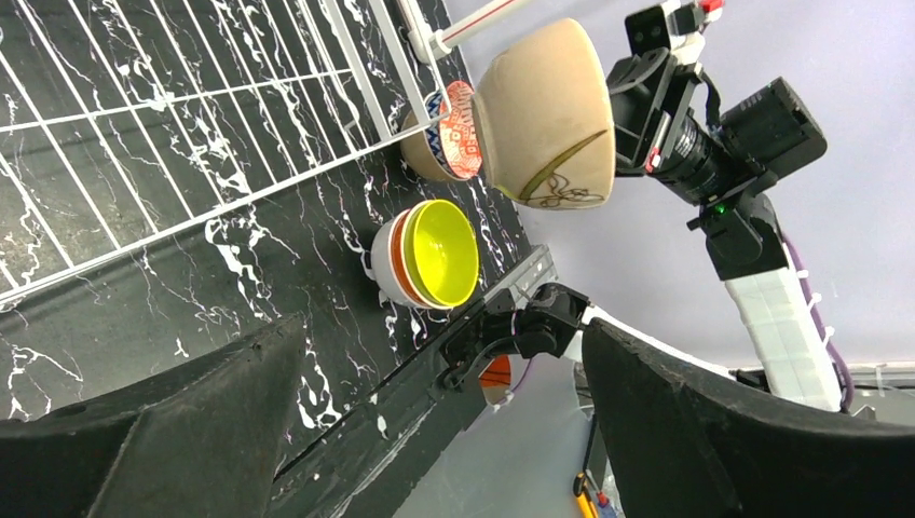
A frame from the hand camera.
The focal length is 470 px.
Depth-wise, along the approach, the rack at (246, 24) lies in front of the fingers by 15.0 inches.
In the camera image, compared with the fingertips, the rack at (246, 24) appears higher.
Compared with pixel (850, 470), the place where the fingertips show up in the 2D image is higher.
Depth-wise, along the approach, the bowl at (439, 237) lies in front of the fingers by 11.2 inches.
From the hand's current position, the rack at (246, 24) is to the left.
